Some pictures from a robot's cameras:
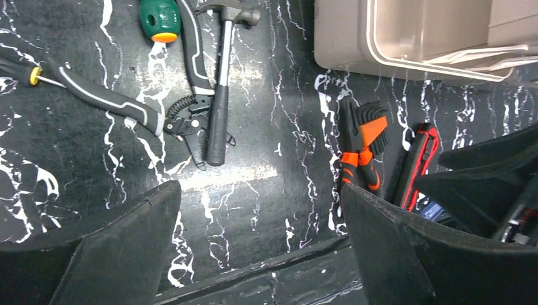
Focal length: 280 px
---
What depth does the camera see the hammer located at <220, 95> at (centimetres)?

approx. 27.5cm

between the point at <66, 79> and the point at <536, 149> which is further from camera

the point at <66, 79>

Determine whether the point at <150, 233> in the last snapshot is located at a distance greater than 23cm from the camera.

nope

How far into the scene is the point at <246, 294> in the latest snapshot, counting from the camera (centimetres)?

approx. 32.9cm

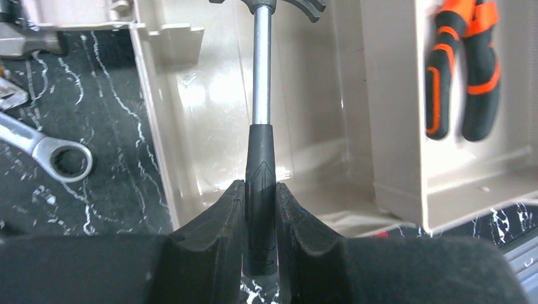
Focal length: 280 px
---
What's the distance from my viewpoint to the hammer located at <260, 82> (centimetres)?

approx. 13.1cm

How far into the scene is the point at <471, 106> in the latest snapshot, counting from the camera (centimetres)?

approx. 19.8cm

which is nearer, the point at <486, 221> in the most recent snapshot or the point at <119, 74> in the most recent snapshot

the point at <119, 74> in the most recent snapshot

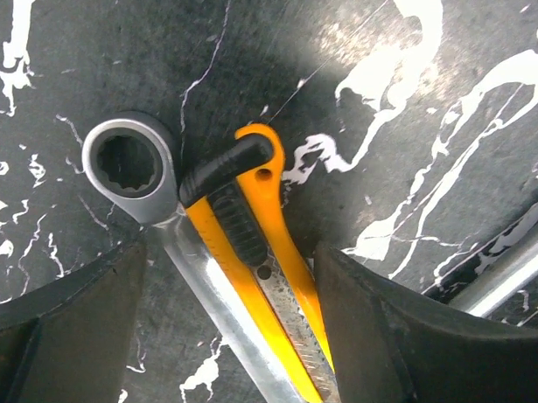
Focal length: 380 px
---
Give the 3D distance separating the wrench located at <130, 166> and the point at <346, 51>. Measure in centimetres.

approx. 8.4cm

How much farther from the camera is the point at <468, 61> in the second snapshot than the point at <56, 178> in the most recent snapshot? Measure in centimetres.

5.6cm

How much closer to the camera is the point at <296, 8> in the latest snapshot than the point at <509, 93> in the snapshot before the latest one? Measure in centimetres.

9.9cm

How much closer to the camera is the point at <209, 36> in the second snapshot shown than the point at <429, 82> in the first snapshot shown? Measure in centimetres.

15.1cm

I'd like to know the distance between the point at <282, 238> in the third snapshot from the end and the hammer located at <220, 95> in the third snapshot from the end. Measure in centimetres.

approx. 18.8cm

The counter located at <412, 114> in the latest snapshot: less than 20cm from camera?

yep

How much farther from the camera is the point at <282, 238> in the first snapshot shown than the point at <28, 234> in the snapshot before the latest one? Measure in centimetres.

10.1cm

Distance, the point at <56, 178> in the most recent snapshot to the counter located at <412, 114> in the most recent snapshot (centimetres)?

approx. 13.1cm

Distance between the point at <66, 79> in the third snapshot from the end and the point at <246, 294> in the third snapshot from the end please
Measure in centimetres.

approx. 28.9cm

